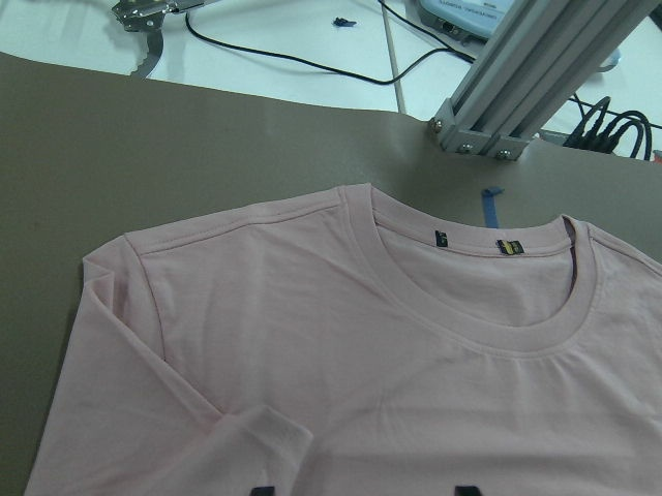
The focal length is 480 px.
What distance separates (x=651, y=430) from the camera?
29.3cm

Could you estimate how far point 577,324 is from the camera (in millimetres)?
315

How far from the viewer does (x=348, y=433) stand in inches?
9.51

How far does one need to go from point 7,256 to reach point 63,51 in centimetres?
29.0

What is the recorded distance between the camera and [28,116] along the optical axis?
27.6 centimetres

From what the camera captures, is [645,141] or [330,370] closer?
[330,370]

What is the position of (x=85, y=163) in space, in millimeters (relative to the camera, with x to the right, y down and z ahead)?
(-140, -49, 272)

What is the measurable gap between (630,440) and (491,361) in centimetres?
9.6

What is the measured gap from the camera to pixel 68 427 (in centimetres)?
20.9

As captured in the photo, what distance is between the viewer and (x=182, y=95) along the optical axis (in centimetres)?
31.5

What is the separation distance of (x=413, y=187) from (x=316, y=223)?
80 millimetres

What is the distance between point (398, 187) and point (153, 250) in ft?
0.539

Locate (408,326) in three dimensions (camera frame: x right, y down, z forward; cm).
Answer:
(4.5, 4.4, 28.0)

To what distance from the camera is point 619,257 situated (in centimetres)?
35.7

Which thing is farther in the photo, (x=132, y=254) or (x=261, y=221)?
(x=261, y=221)

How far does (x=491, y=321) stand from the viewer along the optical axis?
298 millimetres

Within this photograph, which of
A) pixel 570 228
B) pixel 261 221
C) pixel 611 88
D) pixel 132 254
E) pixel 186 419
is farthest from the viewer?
pixel 611 88

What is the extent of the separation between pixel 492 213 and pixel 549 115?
0.248 ft

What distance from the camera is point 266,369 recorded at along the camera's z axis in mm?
246

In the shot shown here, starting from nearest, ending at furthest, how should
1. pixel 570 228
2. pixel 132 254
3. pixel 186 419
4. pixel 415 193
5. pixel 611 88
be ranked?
1. pixel 186 419
2. pixel 132 254
3. pixel 415 193
4. pixel 570 228
5. pixel 611 88

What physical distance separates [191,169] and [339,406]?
0.533 feet

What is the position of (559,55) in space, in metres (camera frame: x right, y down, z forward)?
(0.133, -0.114, 0.280)

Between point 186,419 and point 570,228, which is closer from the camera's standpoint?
point 186,419
